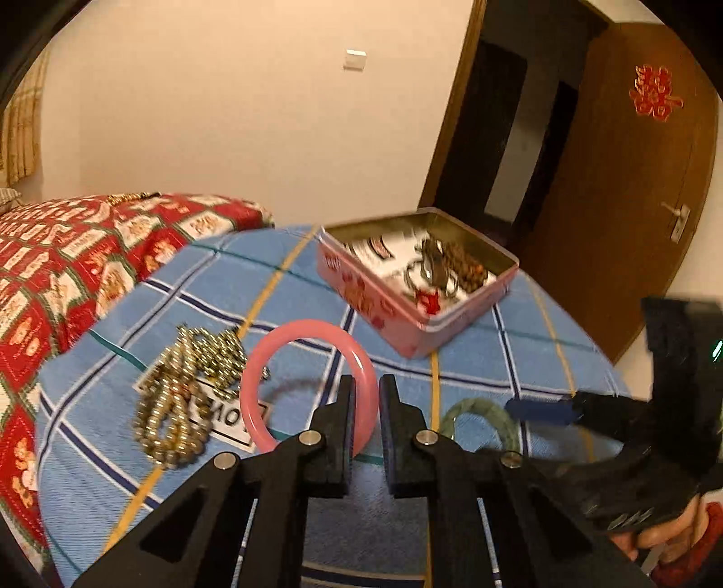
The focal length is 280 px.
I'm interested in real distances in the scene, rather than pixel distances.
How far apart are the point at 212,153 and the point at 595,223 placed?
1.869m

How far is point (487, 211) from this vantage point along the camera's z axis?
2730 millimetres

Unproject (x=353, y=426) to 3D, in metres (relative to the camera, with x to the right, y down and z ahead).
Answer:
(-0.004, 0.042, 0.096)

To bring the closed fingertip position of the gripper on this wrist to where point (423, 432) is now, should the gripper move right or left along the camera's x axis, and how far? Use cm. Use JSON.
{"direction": "right", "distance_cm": 1.9}

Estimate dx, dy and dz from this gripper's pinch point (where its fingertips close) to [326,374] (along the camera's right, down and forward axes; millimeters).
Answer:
(-26, 9, 60)

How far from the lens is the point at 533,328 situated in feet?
0.909

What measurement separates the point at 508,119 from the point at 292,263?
9.811ft

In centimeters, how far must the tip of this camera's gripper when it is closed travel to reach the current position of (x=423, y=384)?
8.5

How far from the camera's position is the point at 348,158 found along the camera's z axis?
3.655 feet

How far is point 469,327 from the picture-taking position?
0.859 feet

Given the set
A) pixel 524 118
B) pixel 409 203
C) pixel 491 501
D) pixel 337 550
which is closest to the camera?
pixel 491 501

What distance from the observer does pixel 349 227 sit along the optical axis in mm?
286

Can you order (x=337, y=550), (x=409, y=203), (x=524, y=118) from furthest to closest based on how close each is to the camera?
(x=524, y=118) > (x=409, y=203) > (x=337, y=550)

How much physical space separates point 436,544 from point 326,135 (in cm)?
131.3

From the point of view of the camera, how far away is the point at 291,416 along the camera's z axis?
0.159 metres

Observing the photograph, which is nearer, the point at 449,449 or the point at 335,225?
the point at 449,449

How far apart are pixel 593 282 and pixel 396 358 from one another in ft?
4.011

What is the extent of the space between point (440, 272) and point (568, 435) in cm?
21.5

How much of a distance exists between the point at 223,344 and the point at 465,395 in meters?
0.183

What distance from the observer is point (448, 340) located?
0.237m

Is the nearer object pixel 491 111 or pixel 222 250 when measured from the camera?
pixel 222 250

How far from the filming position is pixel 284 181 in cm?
118.2

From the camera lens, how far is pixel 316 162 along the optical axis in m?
1.125

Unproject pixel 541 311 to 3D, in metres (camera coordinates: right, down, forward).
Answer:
(0.226, -0.001, 0.303)

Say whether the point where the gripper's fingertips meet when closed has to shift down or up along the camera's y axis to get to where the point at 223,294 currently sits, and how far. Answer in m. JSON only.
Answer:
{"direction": "up", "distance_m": 0.050}

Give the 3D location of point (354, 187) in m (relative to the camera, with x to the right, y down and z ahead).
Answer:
(-0.048, -0.579, 1.203)

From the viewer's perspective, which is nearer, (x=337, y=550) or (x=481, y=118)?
(x=337, y=550)
